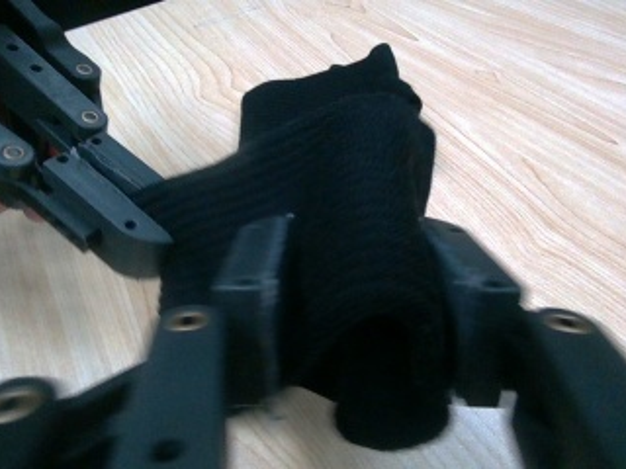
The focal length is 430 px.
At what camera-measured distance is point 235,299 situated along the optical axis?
0.231ft

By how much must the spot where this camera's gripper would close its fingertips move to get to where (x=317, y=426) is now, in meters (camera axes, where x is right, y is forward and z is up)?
(-0.006, 0.060, -0.072)

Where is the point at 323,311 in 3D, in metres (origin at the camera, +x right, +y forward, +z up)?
(0.002, 0.079, -0.014)

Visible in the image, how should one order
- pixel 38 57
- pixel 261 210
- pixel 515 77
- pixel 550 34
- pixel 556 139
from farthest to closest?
pixel 550 34 > pixel 515 77 > pixel 556 139 > pixel 38 57 > pixel 261 210

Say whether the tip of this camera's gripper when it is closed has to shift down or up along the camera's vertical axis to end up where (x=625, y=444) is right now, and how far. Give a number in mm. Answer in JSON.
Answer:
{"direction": "down", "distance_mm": 17}

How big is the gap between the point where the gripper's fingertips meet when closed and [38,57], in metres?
0.12

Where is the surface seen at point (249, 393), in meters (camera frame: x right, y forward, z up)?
(-0.011, 0.075, -0.028)

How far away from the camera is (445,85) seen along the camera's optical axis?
1.052 ft

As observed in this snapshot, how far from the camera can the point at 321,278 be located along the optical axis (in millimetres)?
82

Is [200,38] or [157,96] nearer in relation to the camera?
[157,96]

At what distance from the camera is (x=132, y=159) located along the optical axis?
13.4cm

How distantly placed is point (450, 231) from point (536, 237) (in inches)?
6.26

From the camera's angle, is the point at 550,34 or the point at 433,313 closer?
the point at 433,313

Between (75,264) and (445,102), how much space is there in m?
0.26

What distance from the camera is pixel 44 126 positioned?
0.454ft

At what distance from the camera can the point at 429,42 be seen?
36.2 cm

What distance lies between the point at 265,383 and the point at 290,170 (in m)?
0.05

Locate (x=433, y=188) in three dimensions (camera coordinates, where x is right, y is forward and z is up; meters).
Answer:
(0.071, 0.253, 0.027)

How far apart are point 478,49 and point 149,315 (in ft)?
1.06

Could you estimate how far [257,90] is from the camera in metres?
0.30

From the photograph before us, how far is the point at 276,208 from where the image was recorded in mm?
103

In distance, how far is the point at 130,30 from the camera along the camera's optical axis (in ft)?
1.33

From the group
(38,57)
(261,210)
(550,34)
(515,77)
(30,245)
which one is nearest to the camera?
(261,210)

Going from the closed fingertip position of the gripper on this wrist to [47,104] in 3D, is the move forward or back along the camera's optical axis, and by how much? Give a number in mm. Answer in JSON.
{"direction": "forward", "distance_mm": 22}

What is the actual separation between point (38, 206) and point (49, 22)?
0.07 metres

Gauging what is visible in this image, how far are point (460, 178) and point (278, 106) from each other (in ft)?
0.42

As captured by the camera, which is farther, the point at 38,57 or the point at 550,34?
the point at 550,34
